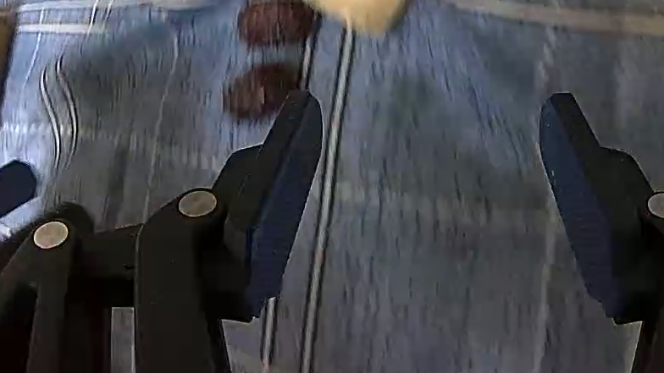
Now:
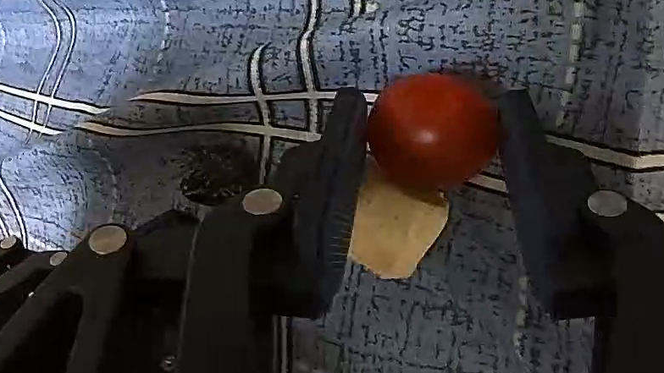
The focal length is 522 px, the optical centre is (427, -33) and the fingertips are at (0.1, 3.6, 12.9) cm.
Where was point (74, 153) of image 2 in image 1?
[139, 35]
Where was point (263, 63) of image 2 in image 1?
out of view
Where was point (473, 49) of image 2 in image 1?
out of view
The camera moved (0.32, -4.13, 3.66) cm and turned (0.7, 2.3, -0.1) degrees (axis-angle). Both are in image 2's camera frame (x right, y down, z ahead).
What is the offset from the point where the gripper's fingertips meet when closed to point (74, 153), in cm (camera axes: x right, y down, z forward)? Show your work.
Same point in image 1: (139, 35)
Lens distortion: too large to triangulate
Depth ~ 16.3 cm
Right of the camera ~ -14.1 cm
Down from the camera ~ 7.4 cm
From the fingertips = (right, down, depth) - fingertips = (-14.1, 7.4, 16.3) - (0.1, 3.6, 12.9) = (-14.2, 3.8, 3.4) cm
Between the fingers? no
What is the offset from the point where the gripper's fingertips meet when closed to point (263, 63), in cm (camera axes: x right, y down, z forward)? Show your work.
Same point in image 1: out of view, so can't triangulate
Depth ~ 15.5 cm
Right of the camera ~ -5.1 cm
Down from the camera ~ 3.0 cm
From the fingertips = (right, down, depth) - fingertips = (-5.1, 3.0, 15.5) - (0.1, 3.6, 12.9) = (-5.2, -0.6, 2.6) cm
Between the fingers? no
